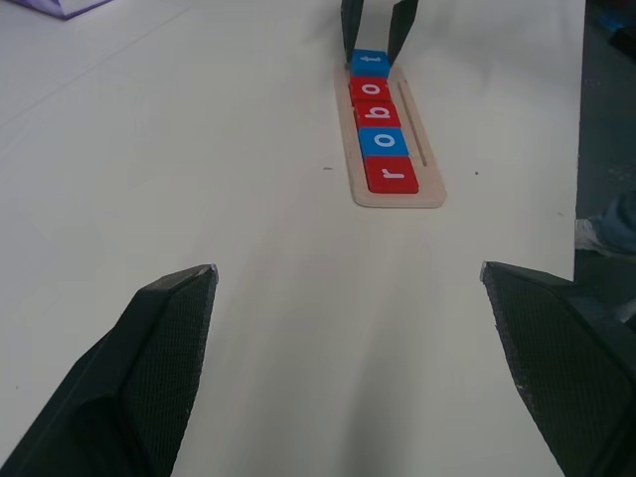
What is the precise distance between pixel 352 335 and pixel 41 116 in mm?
293

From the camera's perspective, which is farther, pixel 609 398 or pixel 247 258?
pixel 247 258

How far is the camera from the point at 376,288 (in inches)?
8.55

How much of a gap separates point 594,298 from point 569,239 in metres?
0.209

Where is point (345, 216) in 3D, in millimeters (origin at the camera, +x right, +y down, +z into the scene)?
(16, -15, 249)

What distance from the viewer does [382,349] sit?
0.642 ft

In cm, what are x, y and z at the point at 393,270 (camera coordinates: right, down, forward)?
(4.2, 1.8, 22.5)

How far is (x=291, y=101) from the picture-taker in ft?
1.064

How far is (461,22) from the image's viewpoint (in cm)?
44.1

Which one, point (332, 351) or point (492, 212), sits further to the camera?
point (492, 212)

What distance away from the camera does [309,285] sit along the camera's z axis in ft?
0.706

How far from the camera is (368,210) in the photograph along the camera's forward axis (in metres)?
0.253

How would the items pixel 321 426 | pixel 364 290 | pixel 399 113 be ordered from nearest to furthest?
pixel 321 426
pixel 364 290
pixel 399 113

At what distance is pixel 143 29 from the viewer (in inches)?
15.74

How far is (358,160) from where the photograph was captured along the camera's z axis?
27.7 cm

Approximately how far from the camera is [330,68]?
0.361 metres

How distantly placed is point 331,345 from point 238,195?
11.6cm

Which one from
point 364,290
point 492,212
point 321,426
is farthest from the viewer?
point 492,212

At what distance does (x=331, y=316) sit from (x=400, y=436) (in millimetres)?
65

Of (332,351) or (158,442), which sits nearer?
(158,442)

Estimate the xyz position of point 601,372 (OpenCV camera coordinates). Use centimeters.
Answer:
(4.5, 2.1, 6.2)

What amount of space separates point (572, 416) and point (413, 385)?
0.404 ft

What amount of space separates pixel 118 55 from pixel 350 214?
0.286 m
